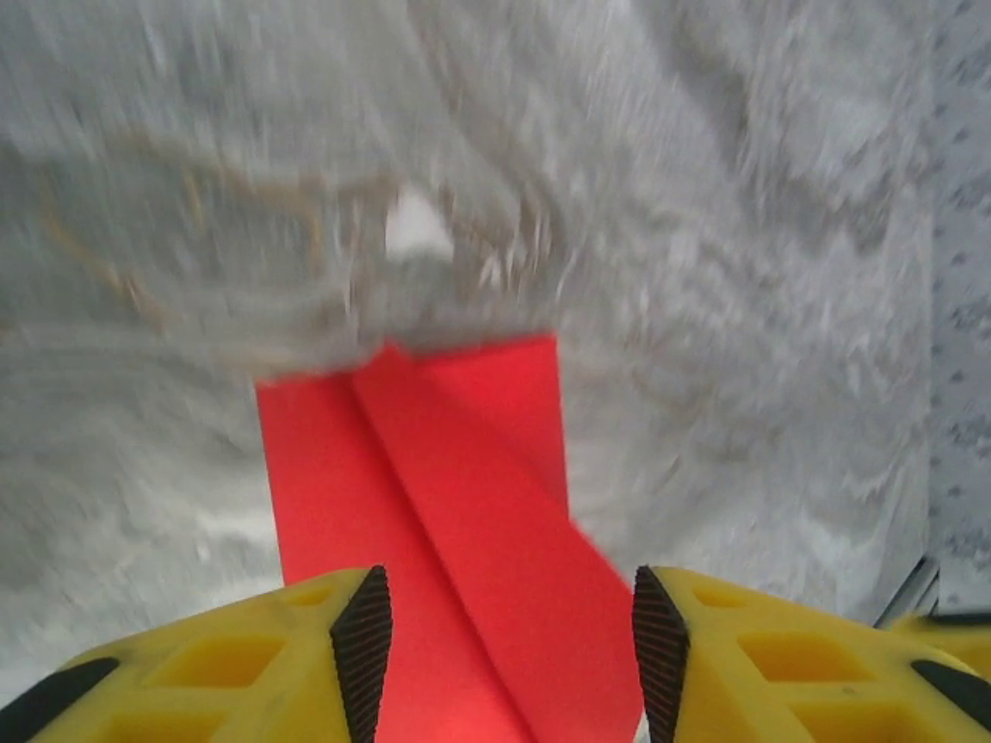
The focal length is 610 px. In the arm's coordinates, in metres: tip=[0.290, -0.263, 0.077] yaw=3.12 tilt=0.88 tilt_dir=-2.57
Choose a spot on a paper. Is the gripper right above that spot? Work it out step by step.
Paper: pixel (449, 465)
Where the gripper would land: (313, 527)
Offset right in the picture ≈ 0.036 m
Offset up in the picture ≈ 0.012 m
Picture right, in the arm's axes = (cos(yaw), sin(yaw)) = (cos(3.12), sin(3.12)) = (-1.000, 0.022)
Picture up, in the arm's axes = (-sin(yaw), cos(yaw)) = (-0.022, -1.000)
Move = offset right × picture right + offset up × picture up = 0.036 × (-1.000, 0.022) + 0.012 × (-0.022, -1.000) = (-0.036, -0.011) m
New position = tip + move = (0.290, -0.263) + (-0.036, -0.011) = (0.254, -0.274) m
Length of the move = √((-0.036)² + (-0.011)²) = 0.038 m
Lined up (within 0.02 m)? 0.038 ≥ 0.02, so no
